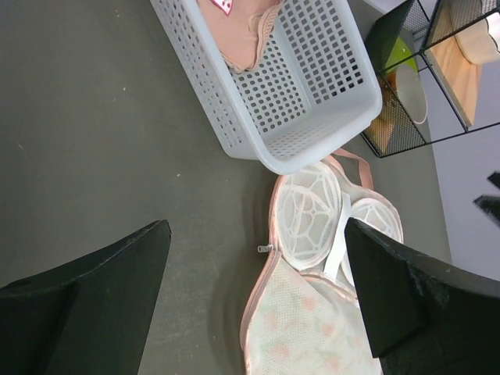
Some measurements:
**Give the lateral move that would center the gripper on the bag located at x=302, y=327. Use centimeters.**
5.8 cm right.

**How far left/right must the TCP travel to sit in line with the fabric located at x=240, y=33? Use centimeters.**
Best guess: 2.2 cm left.

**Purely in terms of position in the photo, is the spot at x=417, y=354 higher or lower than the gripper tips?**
In the photo, the spot at x=417, y=354 appears lower than the gripper tips.

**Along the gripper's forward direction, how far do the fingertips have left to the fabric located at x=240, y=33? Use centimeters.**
About 31.6 cm.

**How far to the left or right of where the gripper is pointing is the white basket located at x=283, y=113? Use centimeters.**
About 4.1 cm right, I think.

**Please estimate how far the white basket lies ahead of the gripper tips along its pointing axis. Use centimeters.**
29.8 cm more.

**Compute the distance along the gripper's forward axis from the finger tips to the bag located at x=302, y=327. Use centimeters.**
2.8 cm forward.

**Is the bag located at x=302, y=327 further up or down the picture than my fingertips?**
In the picture, the bag located at x=302, y=327 appears further down.

